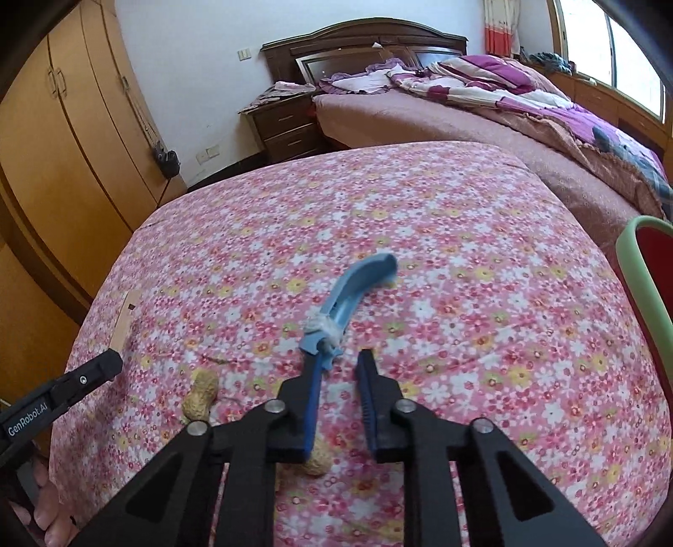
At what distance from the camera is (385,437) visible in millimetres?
69

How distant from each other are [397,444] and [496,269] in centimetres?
12.8

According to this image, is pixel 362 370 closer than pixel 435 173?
Yes

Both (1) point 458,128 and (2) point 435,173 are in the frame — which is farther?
(1) point 458,128

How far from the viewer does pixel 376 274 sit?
15.1cm

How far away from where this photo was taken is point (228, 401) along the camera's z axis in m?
0.124

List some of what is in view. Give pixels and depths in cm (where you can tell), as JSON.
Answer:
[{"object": "green-rimmed red bin", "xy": [648, 274]}, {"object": "peanut shell", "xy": [201, 396], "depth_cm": 11.7}]

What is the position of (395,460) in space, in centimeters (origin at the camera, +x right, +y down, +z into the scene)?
(1.8, 5.3, 6.7)

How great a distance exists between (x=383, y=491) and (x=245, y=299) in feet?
0.467

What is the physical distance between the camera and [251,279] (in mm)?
181

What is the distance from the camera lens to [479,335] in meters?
0.120

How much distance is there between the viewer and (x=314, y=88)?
1343 mm

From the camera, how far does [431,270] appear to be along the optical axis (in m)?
0.152

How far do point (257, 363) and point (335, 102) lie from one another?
4.951 feet

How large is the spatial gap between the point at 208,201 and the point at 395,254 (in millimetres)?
260

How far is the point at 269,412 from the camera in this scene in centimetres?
7.5

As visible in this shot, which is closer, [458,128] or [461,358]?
[461,358]

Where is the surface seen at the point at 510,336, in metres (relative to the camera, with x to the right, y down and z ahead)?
(0.092, 0.023, 0.114)
